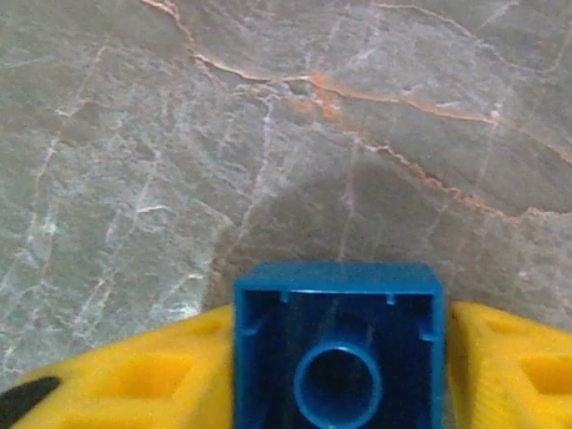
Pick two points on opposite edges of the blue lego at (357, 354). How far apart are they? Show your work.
Actual size ≈ 3.2 cm
Edges: (235, 354), (443, 354)
Apparent size = 443 - 235 = 208 px
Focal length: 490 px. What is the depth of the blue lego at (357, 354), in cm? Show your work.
Depth = focal length × actual size / apparent size = 490 × 3.2 / 208 = 7.5 cm
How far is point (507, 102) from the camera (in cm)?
9.7
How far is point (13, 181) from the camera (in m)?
0.101
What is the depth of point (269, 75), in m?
0.100
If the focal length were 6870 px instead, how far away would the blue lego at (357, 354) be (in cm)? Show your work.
Depth = focal length × actual size / apparent size = 6870 × 3.2 / 208 = 105.7 cm
